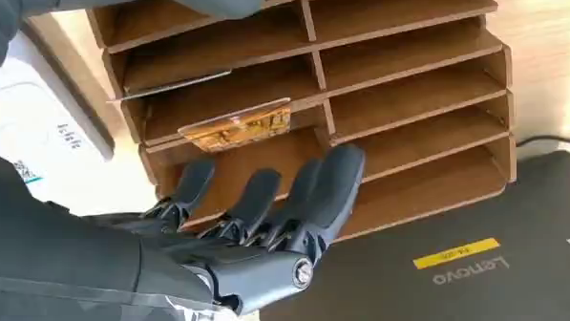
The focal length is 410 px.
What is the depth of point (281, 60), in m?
0.252
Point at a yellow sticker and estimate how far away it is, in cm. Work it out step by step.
Pixel: (486, 245)
Opposite edges: (415, 265), (497, 241)
Size in the image = √((497 − 415)² + (265 − 241)²) = 85 px
True size ≈ 7.6 cm
Distance = focal length × true size ÷ size in the image = 410 × 7.6 ÷ 85 = 36.7 cm
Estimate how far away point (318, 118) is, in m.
0.254
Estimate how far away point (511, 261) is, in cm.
34.0
